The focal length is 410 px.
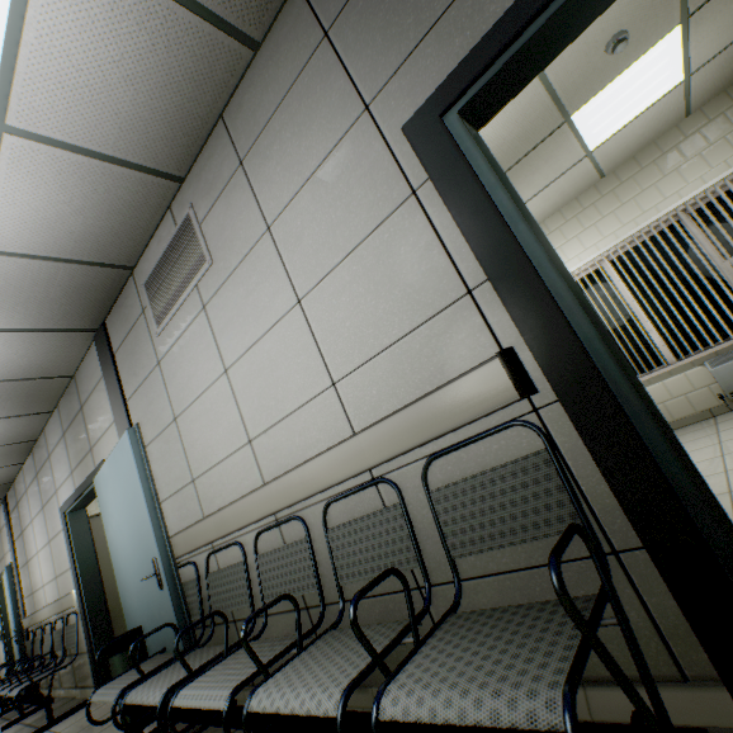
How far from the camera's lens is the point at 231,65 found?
2.20m

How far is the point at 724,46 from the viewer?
3.95 meters

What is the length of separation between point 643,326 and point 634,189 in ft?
5.85

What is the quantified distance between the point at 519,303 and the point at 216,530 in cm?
240

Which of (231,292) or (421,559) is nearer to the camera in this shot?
(421,559)

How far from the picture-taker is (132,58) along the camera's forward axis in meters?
1.97

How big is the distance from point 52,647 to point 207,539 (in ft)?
15.9

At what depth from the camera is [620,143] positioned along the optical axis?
15.9ft

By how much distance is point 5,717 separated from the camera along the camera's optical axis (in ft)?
19.1

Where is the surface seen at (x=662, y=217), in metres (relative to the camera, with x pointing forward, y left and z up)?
(5.16, -3.70, 1.87)

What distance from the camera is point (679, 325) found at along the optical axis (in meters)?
5.30

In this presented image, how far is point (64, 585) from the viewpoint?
17.2ft

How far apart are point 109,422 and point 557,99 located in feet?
16.9

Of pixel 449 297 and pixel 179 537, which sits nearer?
pixel 449 297

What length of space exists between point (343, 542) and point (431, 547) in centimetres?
44

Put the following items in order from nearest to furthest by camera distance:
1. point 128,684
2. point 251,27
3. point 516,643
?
point 516,643 → point 251,27 → point 128,684

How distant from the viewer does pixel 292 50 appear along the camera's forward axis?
6.70 feet

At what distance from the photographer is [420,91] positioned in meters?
1.61

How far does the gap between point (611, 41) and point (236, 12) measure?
9.80 ft

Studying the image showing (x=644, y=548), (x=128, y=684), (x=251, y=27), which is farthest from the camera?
(x=128, y=684)

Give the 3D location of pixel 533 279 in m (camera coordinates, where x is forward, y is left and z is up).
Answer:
(1.38, -0.56, 0.29)

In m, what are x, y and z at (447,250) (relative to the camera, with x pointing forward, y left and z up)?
(1.59, -0.31, 0.46)

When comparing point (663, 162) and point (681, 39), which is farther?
point (663, 162)
